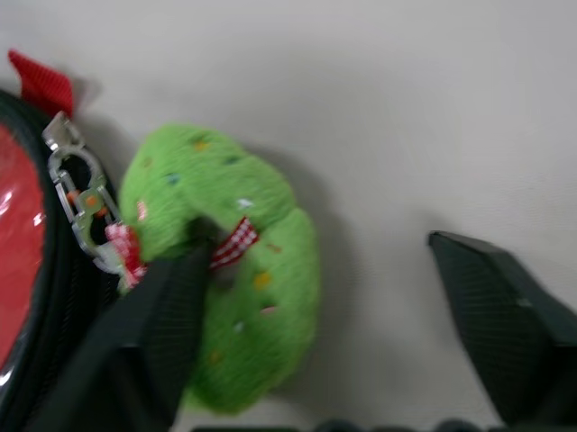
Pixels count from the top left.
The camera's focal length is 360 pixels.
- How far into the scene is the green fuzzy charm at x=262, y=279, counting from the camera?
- The depth is 9.0 centimeters.
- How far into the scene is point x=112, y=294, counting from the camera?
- The depth is 10.8 centimeters.
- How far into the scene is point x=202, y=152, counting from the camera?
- The depth is 10.4 centimeters.
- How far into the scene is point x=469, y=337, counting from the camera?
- The depth is 8.3 centimeters.
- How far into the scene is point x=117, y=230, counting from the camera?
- The depth is 10.2 centimeters.
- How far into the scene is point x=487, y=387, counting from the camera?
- The depth is 7.7 centimeters.
